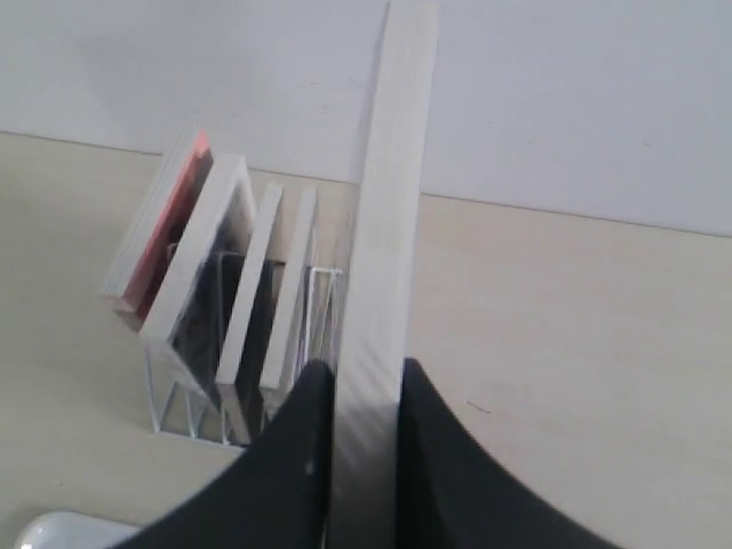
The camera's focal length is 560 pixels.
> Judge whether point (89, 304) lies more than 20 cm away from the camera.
yes
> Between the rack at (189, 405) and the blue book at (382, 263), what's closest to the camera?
blue book
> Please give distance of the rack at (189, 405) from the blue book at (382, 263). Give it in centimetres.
46.6
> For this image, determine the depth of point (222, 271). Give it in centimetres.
40.9
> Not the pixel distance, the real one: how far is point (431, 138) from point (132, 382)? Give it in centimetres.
37.0
